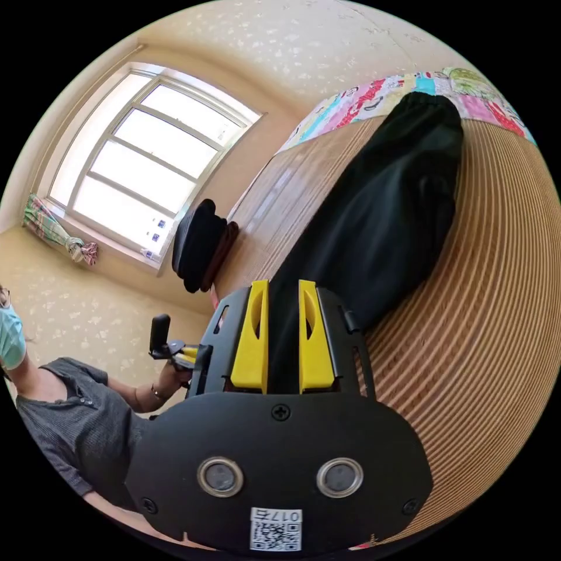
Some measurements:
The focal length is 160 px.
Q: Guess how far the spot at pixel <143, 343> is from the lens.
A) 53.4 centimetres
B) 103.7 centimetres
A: B) 103.7 centimetres
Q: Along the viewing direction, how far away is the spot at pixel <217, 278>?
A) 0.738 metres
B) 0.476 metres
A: A) 0.738 metres
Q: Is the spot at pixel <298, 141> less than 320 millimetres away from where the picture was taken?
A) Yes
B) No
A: B) No
